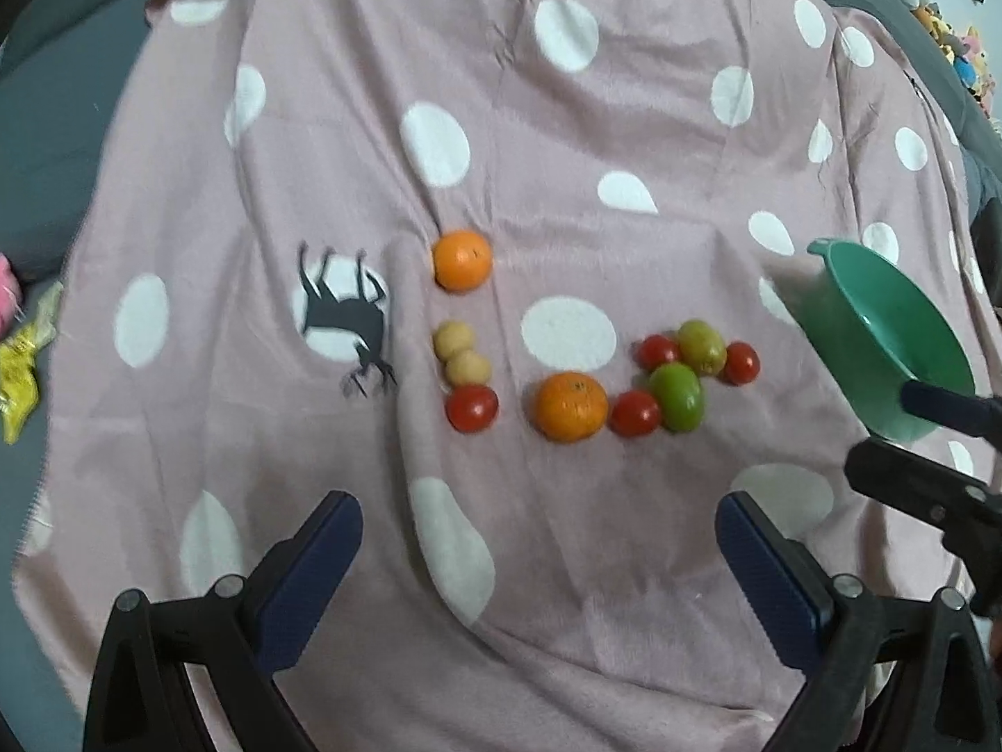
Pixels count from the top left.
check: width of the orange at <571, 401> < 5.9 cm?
Yes

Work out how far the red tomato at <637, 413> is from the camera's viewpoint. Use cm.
24.1 cm

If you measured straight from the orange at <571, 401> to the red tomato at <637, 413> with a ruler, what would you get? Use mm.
43 mm

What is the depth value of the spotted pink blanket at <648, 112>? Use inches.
13.7 in

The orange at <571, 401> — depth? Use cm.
22.7 cm

